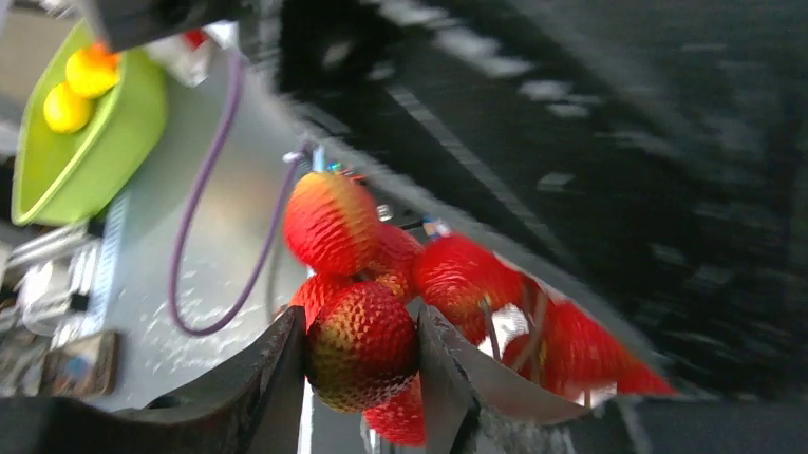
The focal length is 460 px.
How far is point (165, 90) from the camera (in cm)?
65.0
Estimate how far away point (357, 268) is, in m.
0.162
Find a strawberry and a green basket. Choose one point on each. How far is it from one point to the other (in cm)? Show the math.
Strawberry: pixel (361, 335), depth ≈ 12.7 cm
Green basket: pixel (75, 168), depth ≈ 56.2 cm
Difference across the image ≈ 38.2 cm
Depth difference = 56.2 − 12.7 = 43.5 cm
Straight-line distance = √(difference across the image² + depth difference²) = √(38.2² + 43.5²) = 57.9 cm
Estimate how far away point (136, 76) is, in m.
0.578
